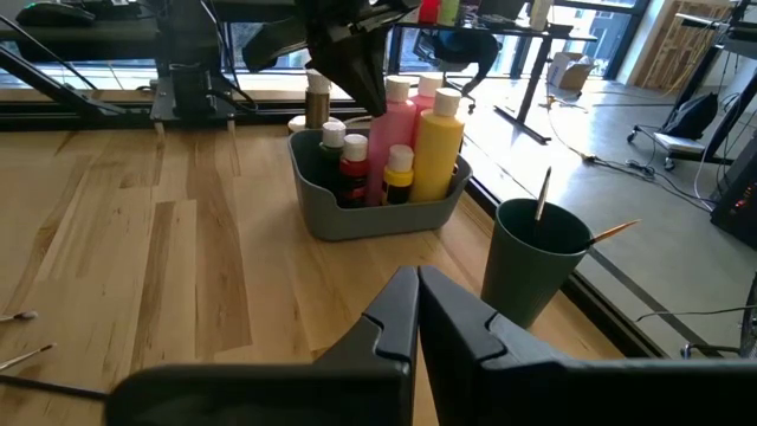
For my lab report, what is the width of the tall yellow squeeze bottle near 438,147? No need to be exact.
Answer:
49 mm
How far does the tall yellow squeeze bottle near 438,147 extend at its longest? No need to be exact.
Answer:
127 mm
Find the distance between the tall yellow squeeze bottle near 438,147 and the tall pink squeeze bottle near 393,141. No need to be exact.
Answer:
53 mm
